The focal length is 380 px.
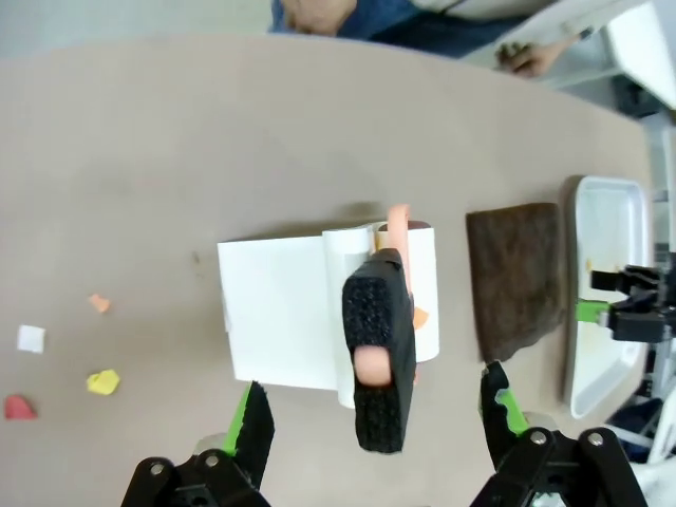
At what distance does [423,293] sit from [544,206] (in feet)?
0.820

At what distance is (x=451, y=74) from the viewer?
0.350m

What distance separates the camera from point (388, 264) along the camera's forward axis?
164mm

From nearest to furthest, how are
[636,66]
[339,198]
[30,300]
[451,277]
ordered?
[30,300] → [339,198] → [451,277] → [636,66]

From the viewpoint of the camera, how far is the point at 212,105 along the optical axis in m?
0.253

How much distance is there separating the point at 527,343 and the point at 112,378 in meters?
0.424

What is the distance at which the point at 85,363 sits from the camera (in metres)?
0.221

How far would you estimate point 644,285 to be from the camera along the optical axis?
0.335 metres

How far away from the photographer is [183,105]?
24.3cm

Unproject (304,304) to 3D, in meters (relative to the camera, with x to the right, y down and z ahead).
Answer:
(-0.020, 0.028, 0.238)

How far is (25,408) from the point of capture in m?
0.198

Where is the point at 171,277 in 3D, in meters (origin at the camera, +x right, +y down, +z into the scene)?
(-0.114, 0.012, 0.248)

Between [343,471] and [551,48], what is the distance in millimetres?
668

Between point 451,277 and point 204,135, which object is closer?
point 204,135

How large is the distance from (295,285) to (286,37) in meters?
0.199

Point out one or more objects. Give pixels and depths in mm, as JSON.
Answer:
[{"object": "handle", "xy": [377, 350], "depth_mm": 150}]

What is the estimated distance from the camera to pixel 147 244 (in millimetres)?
239

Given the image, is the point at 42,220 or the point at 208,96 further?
the point at 208,96
